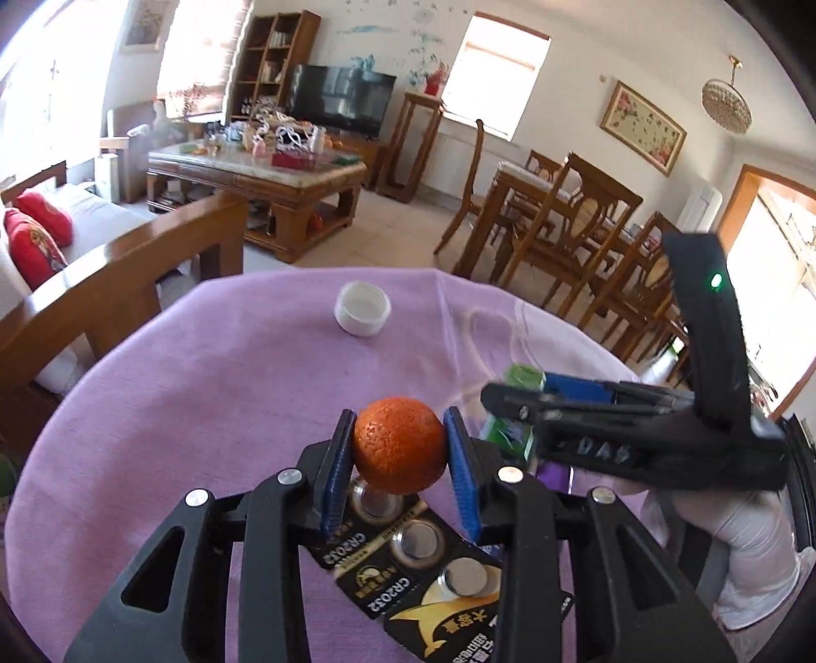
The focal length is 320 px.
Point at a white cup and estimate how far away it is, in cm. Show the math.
Position in the image: (361, 307)
Endpoints: (351, 333), (372, 284)
Apparent size = √((372 − 351)² + (333 − 284)²) = 53 px
Physical size ≈ 3.8 cm
Distance from the camera = focal length × physical size / apparent size = 320 × 3.8 / 53 = 22.9 cm
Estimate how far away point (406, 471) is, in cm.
9.9
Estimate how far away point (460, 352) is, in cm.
23.0
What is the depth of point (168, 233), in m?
0.52
